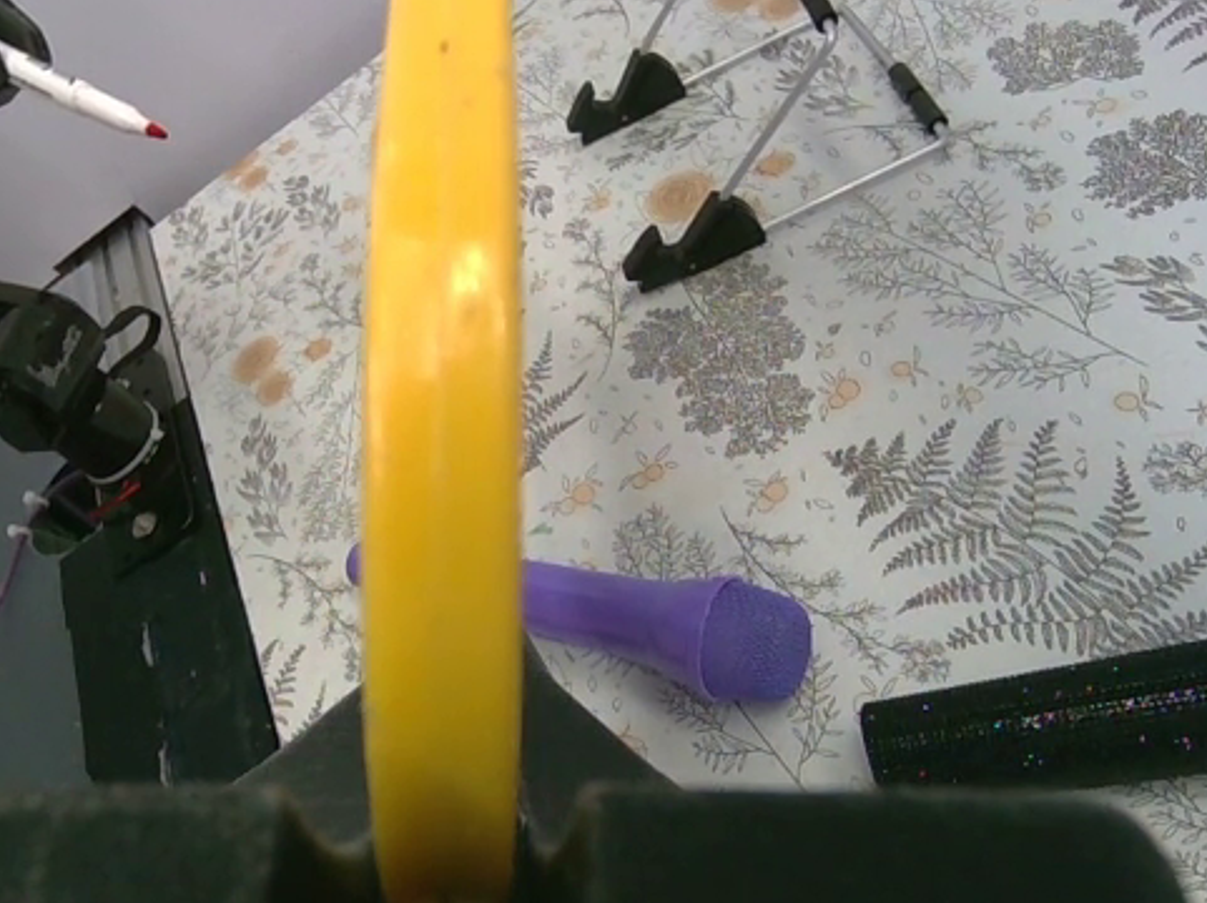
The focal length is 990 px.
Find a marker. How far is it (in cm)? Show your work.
Location: (28, 73)
Edge pixels: (4, 61), (164, 139)
Size in pixels = √((164 − 4)² + (139 − 61)²) = 178 px
Physical size ≈ 5.5 cm
Depth = focal length × physical size ÷ size in pixels = 990 × 5.5 ÷ 178 = 30.6 cm
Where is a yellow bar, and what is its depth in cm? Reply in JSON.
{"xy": [440, 467], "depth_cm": 5.8}
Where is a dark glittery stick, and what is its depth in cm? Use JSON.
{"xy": [1188, 708], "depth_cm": 29.6}
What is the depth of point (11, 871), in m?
0.033
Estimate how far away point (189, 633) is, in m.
0.573
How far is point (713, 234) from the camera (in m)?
0.512
